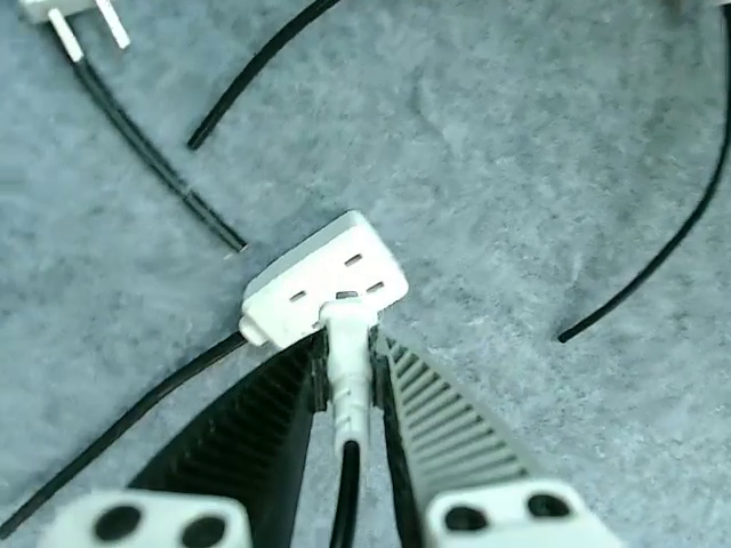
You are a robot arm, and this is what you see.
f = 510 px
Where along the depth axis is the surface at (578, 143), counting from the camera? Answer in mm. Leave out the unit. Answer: 177
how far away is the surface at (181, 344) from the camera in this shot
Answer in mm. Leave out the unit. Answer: 185
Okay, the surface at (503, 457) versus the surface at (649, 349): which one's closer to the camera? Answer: surface at (503, 457)
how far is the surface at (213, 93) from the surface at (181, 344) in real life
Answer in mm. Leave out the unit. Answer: 87
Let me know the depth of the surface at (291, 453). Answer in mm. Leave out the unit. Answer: 96
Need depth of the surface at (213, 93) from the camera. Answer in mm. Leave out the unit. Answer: 157
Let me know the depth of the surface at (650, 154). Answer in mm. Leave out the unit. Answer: 182
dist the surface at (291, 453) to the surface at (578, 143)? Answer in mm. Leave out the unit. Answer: 142
